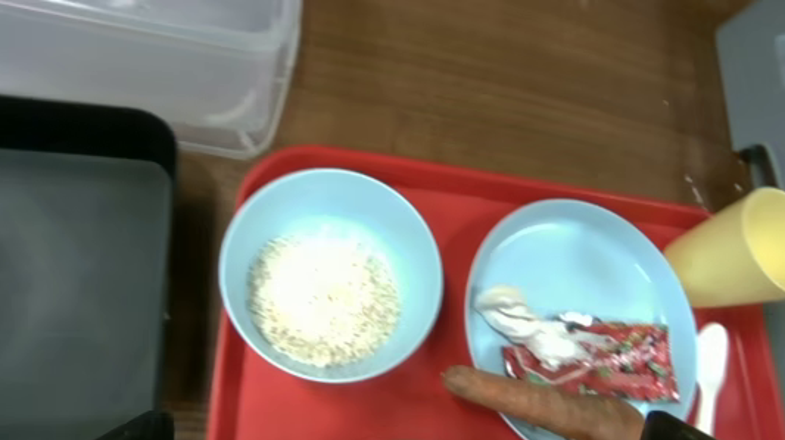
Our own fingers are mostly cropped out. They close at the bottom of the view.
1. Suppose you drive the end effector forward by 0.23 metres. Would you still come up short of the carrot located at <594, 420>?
No.
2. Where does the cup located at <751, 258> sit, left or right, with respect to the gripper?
Right.
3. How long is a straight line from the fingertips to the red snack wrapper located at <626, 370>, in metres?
About 0.286 metres.
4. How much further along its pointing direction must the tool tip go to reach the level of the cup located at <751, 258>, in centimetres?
About 20.2 centimetres.
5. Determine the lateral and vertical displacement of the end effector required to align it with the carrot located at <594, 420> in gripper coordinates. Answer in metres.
Right by 0.110 metres / down by 0.133 metres.
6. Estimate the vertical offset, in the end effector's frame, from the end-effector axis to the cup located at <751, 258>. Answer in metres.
Down by 0.055 metres.
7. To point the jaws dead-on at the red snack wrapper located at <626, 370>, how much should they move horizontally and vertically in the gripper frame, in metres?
Right by 0.152 metres / down by 0.139 metres.
